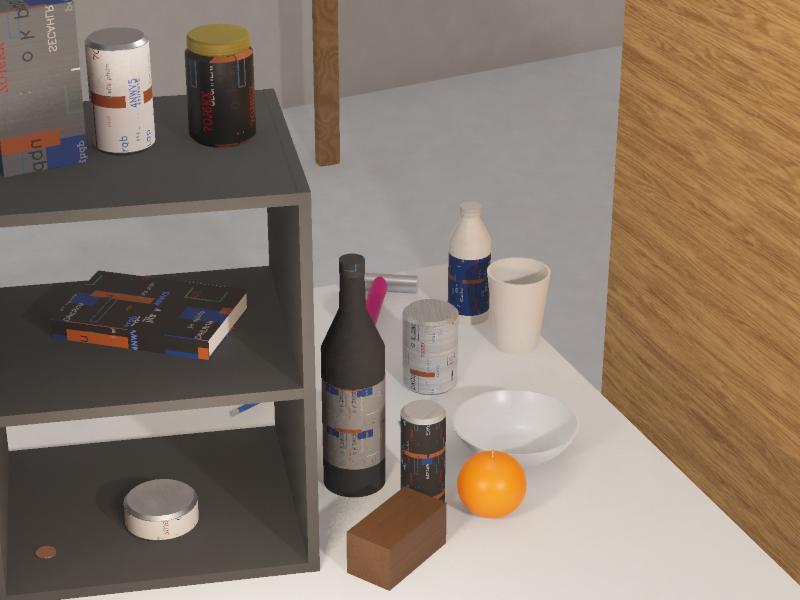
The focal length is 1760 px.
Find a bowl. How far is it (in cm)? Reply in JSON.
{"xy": [516, 424], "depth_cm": 225.9}
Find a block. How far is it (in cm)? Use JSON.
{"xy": [396, 538], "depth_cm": 195.4}
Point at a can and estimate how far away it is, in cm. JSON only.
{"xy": [161, 510], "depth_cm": 201.6}
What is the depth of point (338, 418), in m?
2.080
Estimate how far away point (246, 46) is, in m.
1.852
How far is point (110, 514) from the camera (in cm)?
207.1
